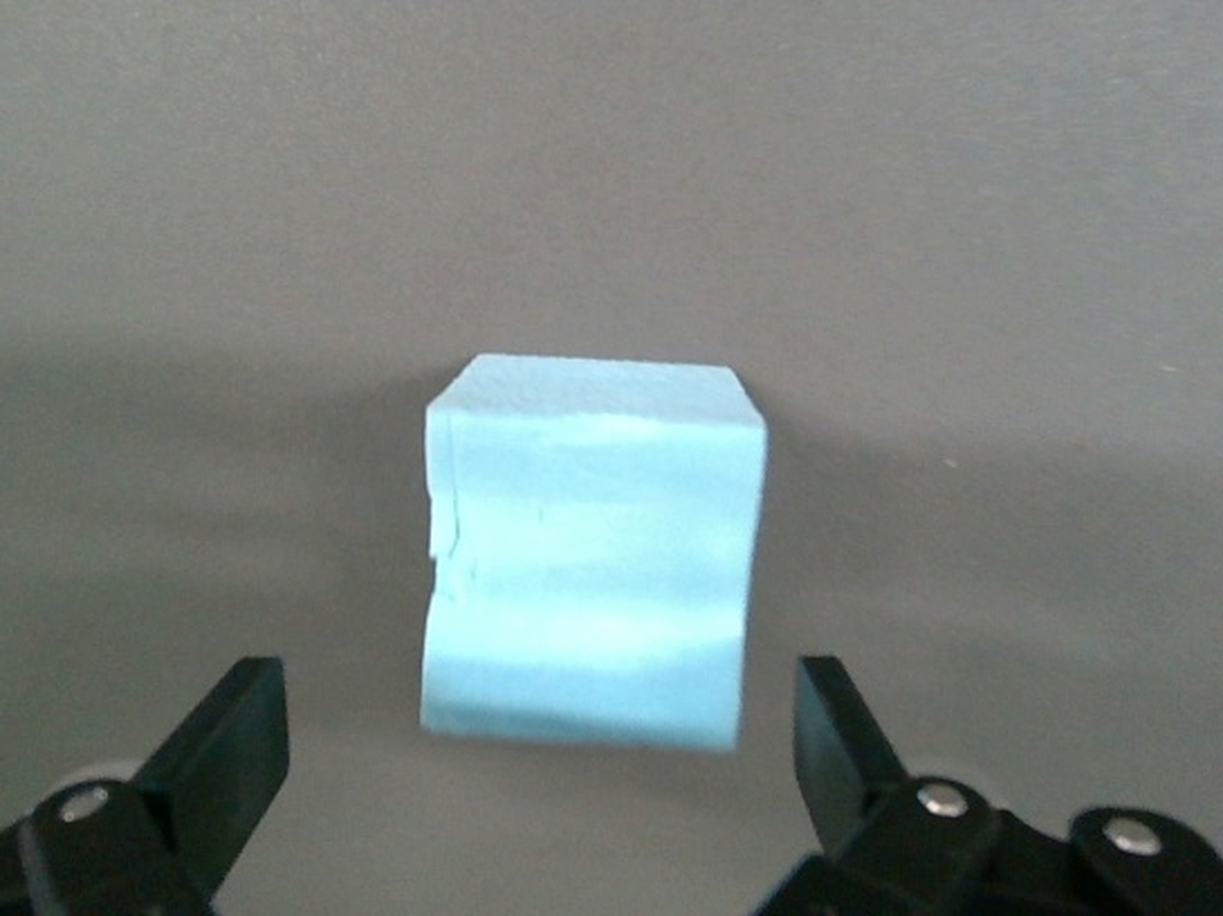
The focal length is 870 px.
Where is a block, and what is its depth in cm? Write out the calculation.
Location: (598, 483)
Edges: (431, 542), (749, 559)
Size in pixels = √((749 − 431)² + (559 − 542)²) = 318 px
Physical size ≈ 5.5 cm
Depth = focal length × physical size / size in pixels = 870 × 5.5 / 318 = 15.0 cm
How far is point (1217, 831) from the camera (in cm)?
22.2
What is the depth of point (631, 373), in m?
0.19
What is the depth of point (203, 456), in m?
0.20
